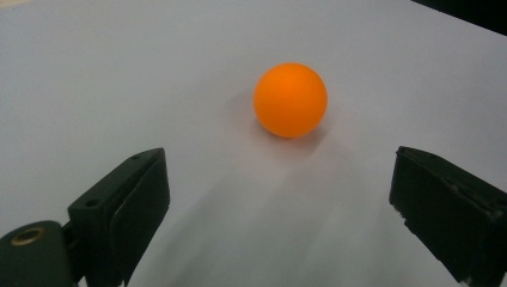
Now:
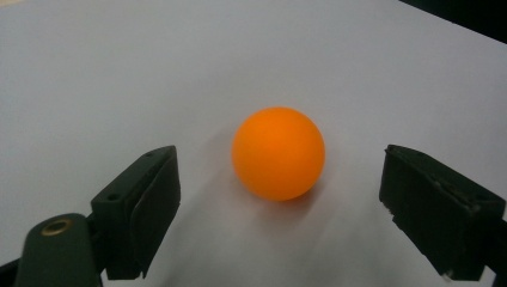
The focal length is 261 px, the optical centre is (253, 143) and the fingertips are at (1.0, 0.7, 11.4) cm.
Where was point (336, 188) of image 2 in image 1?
[337, 134]
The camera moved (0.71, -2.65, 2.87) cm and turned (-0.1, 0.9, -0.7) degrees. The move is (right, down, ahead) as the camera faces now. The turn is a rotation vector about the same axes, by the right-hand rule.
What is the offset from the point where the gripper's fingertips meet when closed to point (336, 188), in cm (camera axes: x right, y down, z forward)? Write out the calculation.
Match in image 1: (337, 134)
Lens distortion: small
Corrected for the turn = (337, 134) rotated by (0.1, -0.9, 0.7) degrees = (333, 135)
Disparity in y = 135 - 188 = -53 px
Pixels from centre = 135 - 143 = -8 px
Depth = (focal length * move down - pixels from centre * move ahead) / disparity = (261 * (-2.65) - (-8) * 2.87) / (-53) = (-691.65 - (-22.96)) / (-53) = -668.69 / (-53) = 12.6 cm
Right of the camera = (x - centre x) * depth / focal length = (336 - 253) * 12.6 / 261 = 4.0 cm
Down from the camera = (y - centre y) * depth / focal length = (188 - 143) * 12.6 / 261 = 2.2 cm
Offset = (right, down, depth) - fingertips = (4.0, 2.2, 12.6) - (1.0, 0.7, 11.4) = (3.0, 1.5, 1.2) cm
Between the fingers? maybe
